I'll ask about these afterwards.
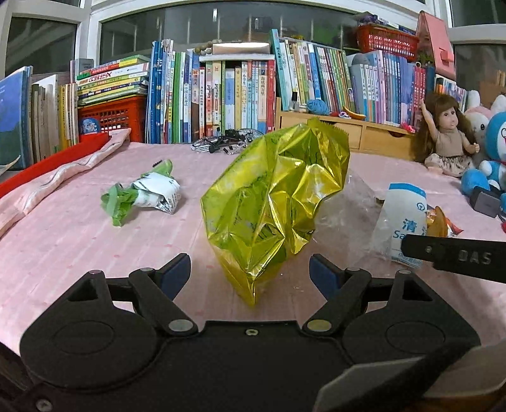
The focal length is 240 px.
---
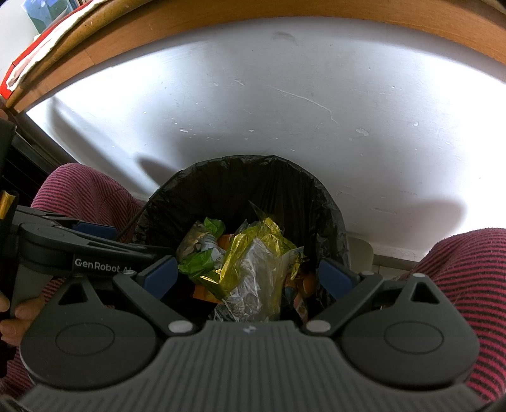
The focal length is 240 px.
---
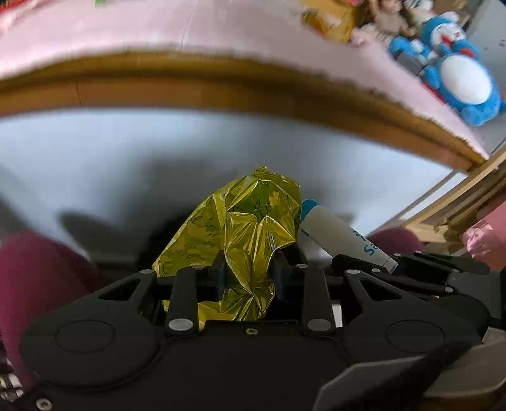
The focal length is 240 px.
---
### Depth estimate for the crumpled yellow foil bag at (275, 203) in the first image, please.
around 6.3 inches

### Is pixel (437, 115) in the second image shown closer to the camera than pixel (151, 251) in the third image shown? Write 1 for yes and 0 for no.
1

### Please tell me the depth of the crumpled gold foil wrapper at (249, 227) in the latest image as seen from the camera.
around 5.7 inches

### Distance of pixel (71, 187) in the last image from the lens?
around 11.8 inches

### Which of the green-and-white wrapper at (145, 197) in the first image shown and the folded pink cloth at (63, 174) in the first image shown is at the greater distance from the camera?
the folded pink cloth

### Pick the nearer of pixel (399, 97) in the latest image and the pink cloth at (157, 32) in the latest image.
the pink cloth at (157, 32) in the latest image

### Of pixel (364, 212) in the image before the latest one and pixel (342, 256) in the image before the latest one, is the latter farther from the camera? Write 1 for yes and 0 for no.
0

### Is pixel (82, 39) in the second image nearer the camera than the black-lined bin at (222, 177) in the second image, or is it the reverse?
pixel (82, 39) in the second image

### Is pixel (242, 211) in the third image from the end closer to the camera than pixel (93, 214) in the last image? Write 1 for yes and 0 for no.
1

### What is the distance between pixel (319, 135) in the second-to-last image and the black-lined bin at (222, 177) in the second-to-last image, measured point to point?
around 6.1 inches

